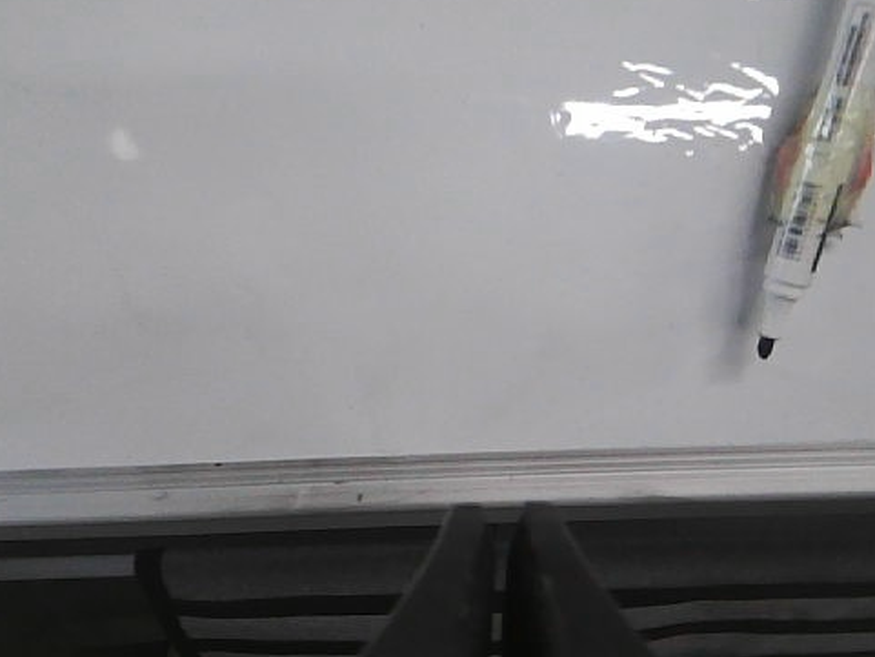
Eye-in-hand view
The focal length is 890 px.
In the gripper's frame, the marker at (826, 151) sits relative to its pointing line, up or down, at 2.4 cm up.
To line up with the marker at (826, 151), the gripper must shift right.
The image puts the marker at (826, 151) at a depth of 26.2 cm.
